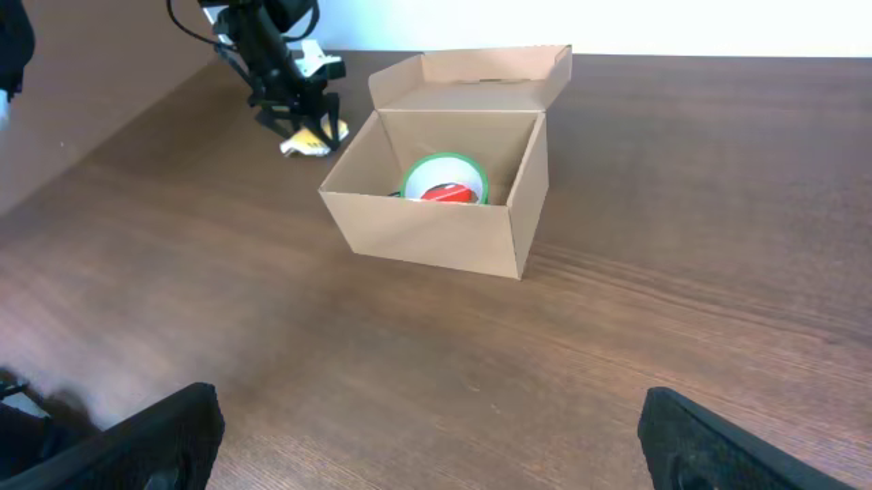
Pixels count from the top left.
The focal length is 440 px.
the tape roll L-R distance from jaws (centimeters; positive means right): 0.6
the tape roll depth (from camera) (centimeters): 46.9
